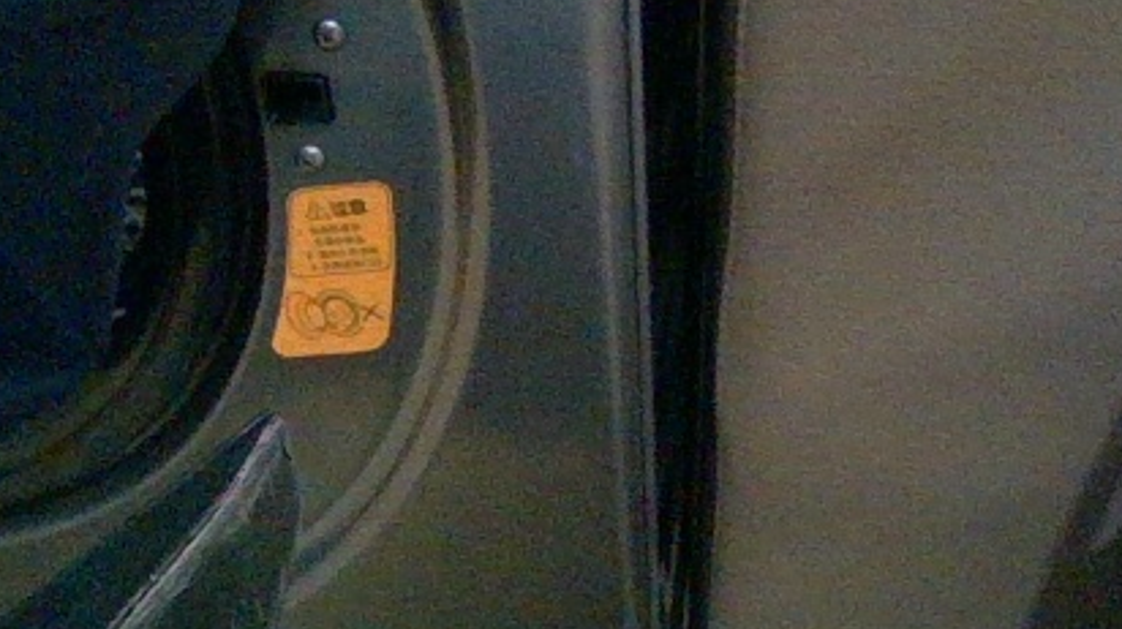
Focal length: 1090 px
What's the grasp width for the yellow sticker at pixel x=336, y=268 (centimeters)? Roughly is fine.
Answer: 3 centimeters or so.
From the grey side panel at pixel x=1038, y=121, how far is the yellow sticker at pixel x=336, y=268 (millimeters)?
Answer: Straight line: 204 millimeters.
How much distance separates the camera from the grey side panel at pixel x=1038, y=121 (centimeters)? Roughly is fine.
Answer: I'd say 30 centimeters.
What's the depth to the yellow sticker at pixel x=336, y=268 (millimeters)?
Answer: The camera is 319 millimeters from the yellow sticker at pixel x=336, y=268.
